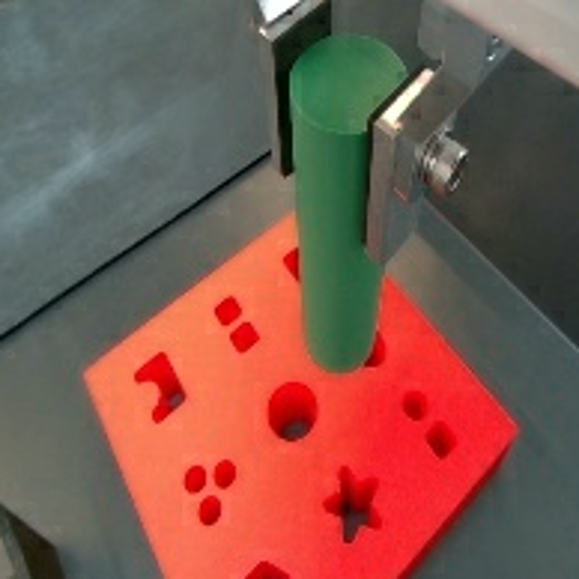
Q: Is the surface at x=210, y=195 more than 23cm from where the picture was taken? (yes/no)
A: yes
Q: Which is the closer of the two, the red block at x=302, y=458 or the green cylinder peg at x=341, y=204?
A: the green cylinder peg
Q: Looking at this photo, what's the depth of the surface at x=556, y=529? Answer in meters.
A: 0.324m
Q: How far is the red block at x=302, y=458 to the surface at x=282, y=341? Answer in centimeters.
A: 7.3cm
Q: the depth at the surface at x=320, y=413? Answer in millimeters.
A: 331mm
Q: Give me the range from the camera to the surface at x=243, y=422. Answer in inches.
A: 13.1in
